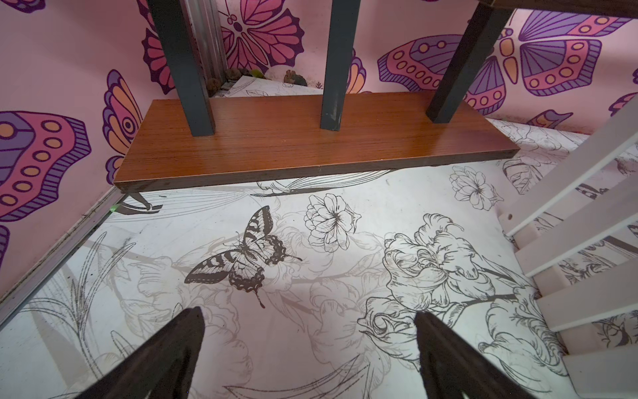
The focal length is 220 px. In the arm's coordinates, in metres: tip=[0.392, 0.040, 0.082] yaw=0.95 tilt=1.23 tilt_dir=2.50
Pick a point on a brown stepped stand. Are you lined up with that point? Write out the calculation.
Brown stepped stand: at (310, 138)
Where the gripper would land if lowered vertically: (302, 358)
Offset right in the picture ≈ 0.004 m
Offset up in the picture ≈ 0.207 m
Picture right, in the arm's axes = (cos(yaw), sin(yaw)) = (cos(0.95), sin(0.95)) = (0.582, 0.813)
Picture up, in the arm's axes = (-sin(yaw), cos(yaw)) = (-0.813, 0.582)
Move = offset right × picture right + offset up × picture up = 0.004 × (0.582, 0.813) + 0.207 × (-0.813, 0.582) = (-0.166, 0.124) m
Goal = tip + move = (0.392, 0.040) + (-0.166, 0.124) = (0.226, 0.164) m
Distance to move = √((-0.166)² + 0.124²) = 0.207 m
Lined up (within 0.02 m)? 0.207 ≥ 0.02, so no
